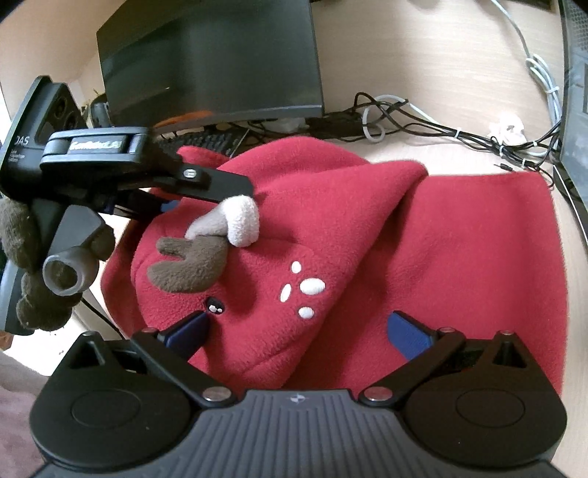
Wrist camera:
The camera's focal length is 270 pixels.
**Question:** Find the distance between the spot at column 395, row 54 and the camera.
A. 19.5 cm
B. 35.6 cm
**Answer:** B. 35.6 cm

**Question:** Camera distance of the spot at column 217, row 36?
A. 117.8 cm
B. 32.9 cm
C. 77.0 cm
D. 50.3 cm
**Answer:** B. 32.9 cm

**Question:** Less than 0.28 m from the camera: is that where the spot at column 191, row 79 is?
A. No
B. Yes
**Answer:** A. No

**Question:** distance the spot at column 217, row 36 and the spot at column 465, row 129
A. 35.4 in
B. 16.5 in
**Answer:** B. 16.5 in

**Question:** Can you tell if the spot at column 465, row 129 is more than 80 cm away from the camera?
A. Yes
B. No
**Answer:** B. No

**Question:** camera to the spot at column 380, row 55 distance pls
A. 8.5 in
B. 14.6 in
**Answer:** B. 14.6 in

